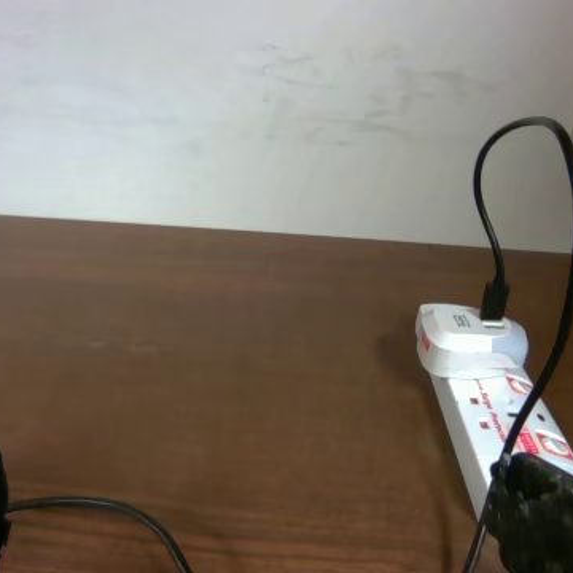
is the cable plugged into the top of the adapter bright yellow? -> no, it's black
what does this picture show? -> a power strip with an adapter and a usb cable plugged in sits on the right side of a wooden surface, against a pale scuffed wall.
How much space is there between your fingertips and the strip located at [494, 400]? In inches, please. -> 11.6 in
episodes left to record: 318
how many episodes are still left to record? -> there are 318 episodes left to record.
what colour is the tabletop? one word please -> brown
